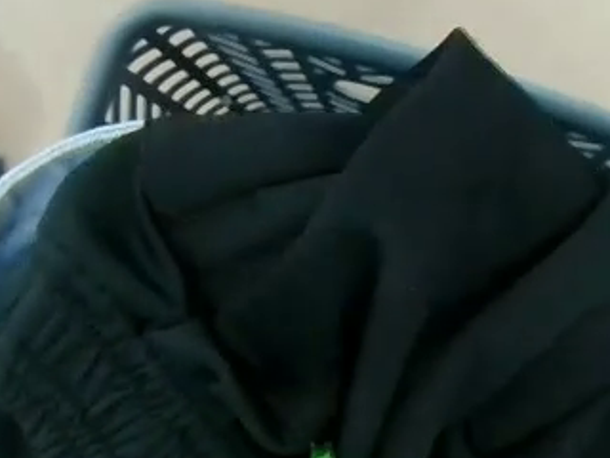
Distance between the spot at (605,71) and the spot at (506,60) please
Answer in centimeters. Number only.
4.7
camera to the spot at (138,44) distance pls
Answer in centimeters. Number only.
21.9
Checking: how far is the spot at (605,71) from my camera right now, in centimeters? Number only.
30.0
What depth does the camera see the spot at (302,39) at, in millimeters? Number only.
201
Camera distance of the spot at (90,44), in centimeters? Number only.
35.2
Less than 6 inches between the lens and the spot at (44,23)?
No.
